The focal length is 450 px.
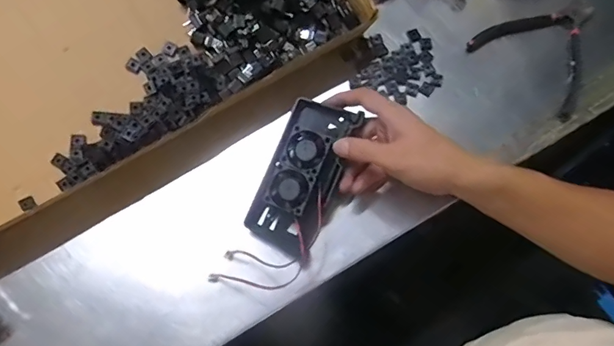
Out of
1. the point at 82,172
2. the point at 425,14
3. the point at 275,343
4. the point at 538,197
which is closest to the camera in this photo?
the point at 538,197

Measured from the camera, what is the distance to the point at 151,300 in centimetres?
43.1

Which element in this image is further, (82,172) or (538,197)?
(82,172)

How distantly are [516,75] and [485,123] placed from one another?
6.4 centimetres

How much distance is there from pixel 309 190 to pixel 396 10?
0.815ft

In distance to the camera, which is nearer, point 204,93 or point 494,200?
point 494,200

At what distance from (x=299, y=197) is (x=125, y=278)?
186 millimetres

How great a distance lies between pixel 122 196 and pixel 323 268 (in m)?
0.223

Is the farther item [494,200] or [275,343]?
[275,343]

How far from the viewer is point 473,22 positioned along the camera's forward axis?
0.517m

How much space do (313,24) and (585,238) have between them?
0.337 m

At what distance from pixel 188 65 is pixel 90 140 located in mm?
127

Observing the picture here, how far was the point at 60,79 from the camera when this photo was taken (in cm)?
47.3

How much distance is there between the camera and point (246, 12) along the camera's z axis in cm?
47.1

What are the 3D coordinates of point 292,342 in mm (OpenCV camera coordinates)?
(-21, 241, 643)

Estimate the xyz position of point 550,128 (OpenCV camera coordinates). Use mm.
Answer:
(252, -46, 468)

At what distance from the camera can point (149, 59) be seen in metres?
0.475

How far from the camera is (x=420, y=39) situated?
1.649ft

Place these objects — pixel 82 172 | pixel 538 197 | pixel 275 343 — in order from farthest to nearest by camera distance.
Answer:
1. pixel 275 343
2. pixel 82 172
3. pixel 538 197

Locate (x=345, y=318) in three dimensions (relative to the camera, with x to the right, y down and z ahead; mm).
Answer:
(53, 204, 631)

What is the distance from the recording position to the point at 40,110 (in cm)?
46.7

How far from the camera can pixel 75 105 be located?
46.9cm

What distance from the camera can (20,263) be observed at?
0.460 meters
